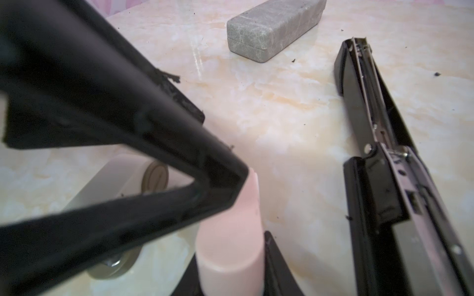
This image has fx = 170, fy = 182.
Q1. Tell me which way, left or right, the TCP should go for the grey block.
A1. right

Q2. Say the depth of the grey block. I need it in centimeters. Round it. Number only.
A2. 19

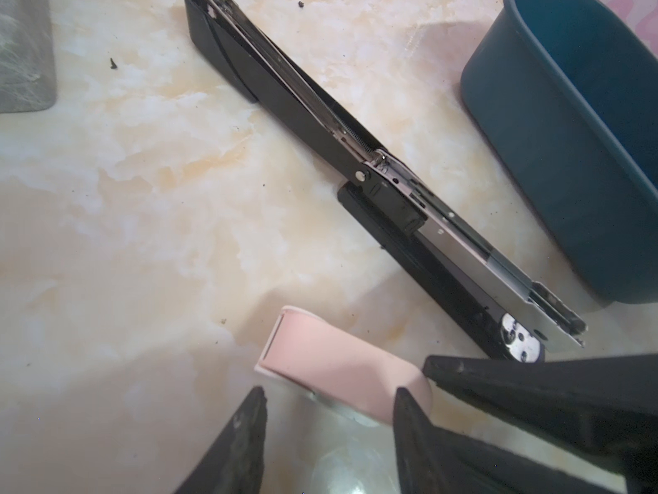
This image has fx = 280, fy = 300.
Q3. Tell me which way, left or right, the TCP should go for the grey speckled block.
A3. left

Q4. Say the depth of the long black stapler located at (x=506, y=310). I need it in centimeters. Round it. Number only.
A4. 15

